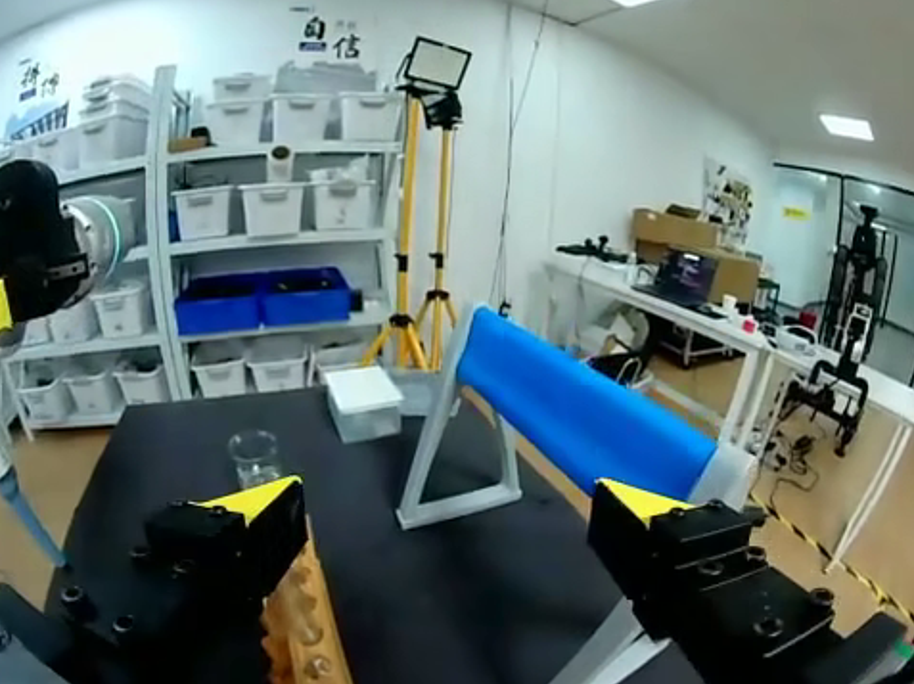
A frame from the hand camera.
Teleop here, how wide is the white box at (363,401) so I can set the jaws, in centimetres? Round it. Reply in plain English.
The white box at (363,401): about 11 cm.
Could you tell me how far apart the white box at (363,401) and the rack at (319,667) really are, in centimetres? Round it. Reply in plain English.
It comes to 43 cm.
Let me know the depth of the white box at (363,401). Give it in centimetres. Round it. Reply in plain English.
It's about 61 cm away.
